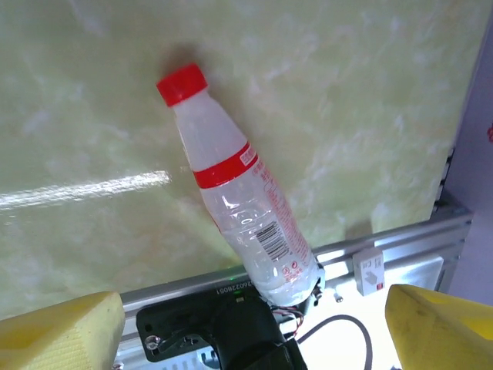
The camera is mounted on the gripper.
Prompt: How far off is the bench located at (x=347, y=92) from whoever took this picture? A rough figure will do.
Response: 253mm

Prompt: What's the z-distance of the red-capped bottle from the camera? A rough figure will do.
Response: 212mm

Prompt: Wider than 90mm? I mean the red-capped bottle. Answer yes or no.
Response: No

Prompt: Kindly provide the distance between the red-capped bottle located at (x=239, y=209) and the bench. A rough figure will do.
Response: 136mm

